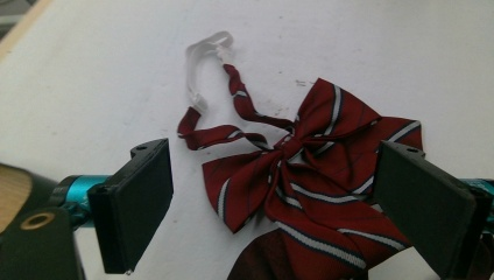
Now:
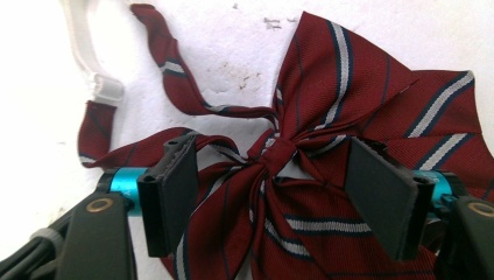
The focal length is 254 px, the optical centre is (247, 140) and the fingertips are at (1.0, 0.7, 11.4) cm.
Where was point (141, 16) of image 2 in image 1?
[227, 70]
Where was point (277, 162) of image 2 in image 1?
[290, 151]
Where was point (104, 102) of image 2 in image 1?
[197, 109]
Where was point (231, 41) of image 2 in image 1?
[274, 89]
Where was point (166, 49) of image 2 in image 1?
[237, 87]
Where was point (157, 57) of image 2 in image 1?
[232, 91]
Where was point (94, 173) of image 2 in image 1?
[181, 141]
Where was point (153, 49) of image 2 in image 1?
[230, 87]
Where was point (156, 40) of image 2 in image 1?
[233, 82]
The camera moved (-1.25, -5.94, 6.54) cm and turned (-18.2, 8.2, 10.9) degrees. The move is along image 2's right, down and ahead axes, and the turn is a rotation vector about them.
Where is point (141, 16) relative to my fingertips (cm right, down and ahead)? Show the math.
Same point in image 1: (227, 70)
Lens distortion: small
Without the rotation = (227, 70) rotated by (18.2, -8.2, -10.9) degrees = (159, -22)
Disparity in y = -22 - 16 = -38 px
Pixels from centre = -22 - 140 = -162 px
Depth = (focal length * move down - pixels from centre * move ahead) / disparity = (254 * (-5.94) - (-162) * 6.54) / (-38) = (-1508.76 - (-1059.48)) / (-38) = -449.28 / (-38) = 11.8 cm
Right of the camera = (x - centre x) * depth / focal length = (141 - 247) * 11.8 / 254 = -4.9 cm
Down from the camera = (y - centre y) * depth / focal length = (16 - 140) * 11.8 / 254 = -5.8 cm
From the fingertips = (right, down, depth) - fingertips = (-4.9, -5.8, 11.8) - (1.0, 0.7, 11.4) = (-5.9, -6.5, 0.4) cm
Between the fingers? no
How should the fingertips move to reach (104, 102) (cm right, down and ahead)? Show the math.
Same point in image 1: (197, 109)
Lens distortion: small
Without the rotation = (197, 109) rotated by (18.2, -8.2, -10.9) degrees = (137, 33)
Disparity in y = 33 - 102 = -69 px
Pixels from centre = 33 - 140 = -107 px
Depth = (focal length * move down - pixels from centre * move ahead) / disparity = (254 * (-5.94) - (-107) * 6.54) / (-69) = (-1508.76 - (-699.78)) / (-69) = -808.98 / (-69) = 11.7 cm
Right of the camera = (x - centre x) * depth / focal length = (104 - 247) * 11.7 / 254 = -6.6 cm
Down from the camera = (y - centre y) * depth / focal length = (102 - 140) * 11.7 / 254 = -1.8 cm
From the fingertips = (right, down, depth) - fingertips = (-6.6, -1.8, 11.7) - (1.0, 0.7, 11.4) = (-7.6, -2.5, 0.3) cm
Between the fingers? no
